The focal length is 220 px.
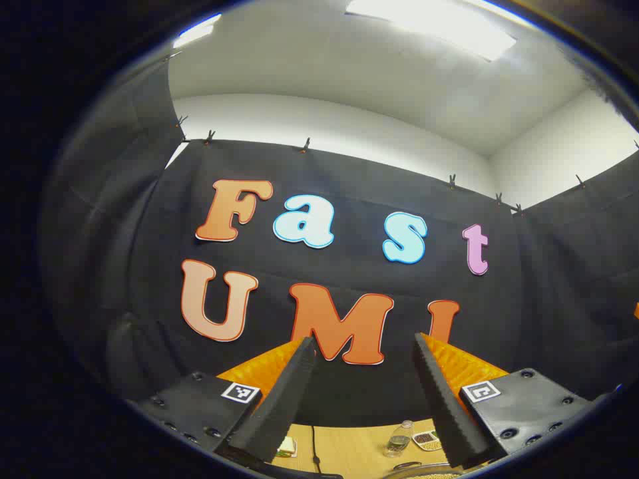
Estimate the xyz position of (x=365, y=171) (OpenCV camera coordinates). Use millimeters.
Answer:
(205, -359, 928)

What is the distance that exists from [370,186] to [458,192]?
1.590ft

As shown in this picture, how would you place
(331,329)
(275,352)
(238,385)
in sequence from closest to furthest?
1. (238,385)
2. (275,352)
3. (331,329)

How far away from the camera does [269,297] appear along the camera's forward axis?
0.726 meters

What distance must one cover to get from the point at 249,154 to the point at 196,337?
95.0cm

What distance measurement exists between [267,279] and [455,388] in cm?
73.6

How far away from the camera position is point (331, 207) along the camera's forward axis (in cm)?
85.7

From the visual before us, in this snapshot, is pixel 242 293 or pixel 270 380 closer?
pixel 270 380

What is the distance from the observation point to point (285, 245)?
31.01 inches

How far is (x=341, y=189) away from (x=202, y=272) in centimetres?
70.1

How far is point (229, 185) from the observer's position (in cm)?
85.7

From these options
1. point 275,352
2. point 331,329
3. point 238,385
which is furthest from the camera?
point 331,329

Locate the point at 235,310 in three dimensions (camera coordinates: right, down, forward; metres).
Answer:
(-0.326, 0.292, 0.715)

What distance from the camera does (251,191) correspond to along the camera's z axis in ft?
2.818

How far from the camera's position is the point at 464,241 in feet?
2.667

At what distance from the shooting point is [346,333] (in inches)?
26.75

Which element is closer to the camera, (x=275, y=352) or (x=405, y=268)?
(x=275, y=352)

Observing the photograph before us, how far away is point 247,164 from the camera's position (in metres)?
0.908

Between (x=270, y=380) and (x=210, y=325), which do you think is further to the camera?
(x=210, y=325)

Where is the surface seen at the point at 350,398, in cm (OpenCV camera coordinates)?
(7.6, 69.4, 59.5)

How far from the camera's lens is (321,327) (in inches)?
27.10

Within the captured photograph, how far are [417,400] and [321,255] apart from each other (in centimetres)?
81.0

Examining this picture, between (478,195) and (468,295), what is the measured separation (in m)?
0.628
